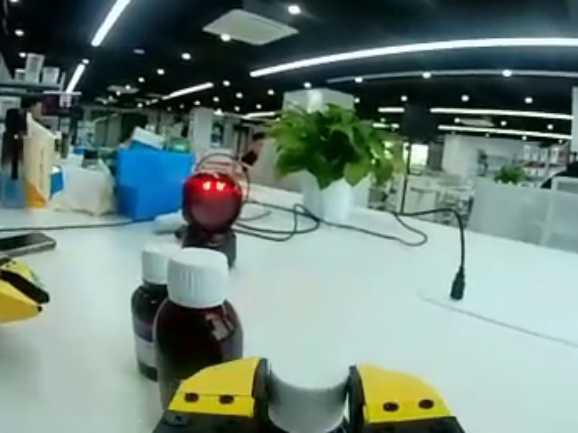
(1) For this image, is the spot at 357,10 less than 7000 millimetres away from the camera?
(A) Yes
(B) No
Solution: A
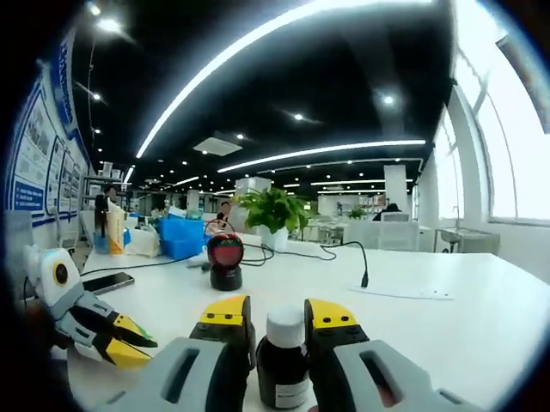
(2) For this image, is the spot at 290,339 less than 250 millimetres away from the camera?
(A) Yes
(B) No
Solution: A
